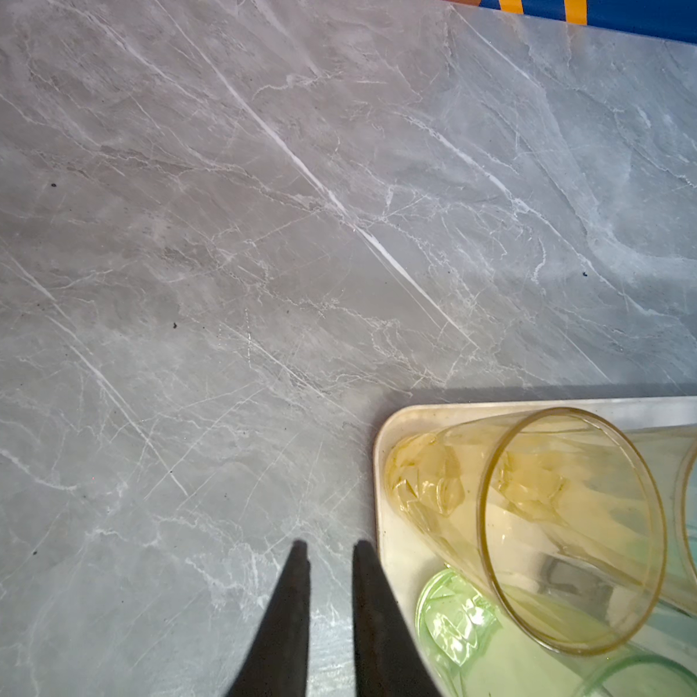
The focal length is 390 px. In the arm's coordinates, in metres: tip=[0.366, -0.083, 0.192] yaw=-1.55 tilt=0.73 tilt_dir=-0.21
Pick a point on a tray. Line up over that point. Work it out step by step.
Tray: at (410, 562)
Where the gripper would land: (276, 489)
Error right in the picture ≈ 0.093 m
Error up in the picture ≈ -0.047 m
Picture right, in the arm's axes = (cos(yaw), sin(yaw)) = (cos(-1.55), sin(-1.55)) = (0.021, -1.000)
Picture up, in the arm's axes = (-sin(yaw), cos(yaw)) = (1.000, 0.021)
Move = error right × picture right + error up × picture up = 0.093 × (0.021, -1.000) + (-0.047) × (1.000, 0.021) = (-0.045, -0.094) m
Goal = tip + move = (0.366, -0.083) + (-0.045, -0.094) = (0.321, -0.177) m
Distance to move = √((-0.045)² + (-0.094)²) = 0.104 m
Lined up before the move (within 0.02 m)? 0.104 ≥ 0.02, so no
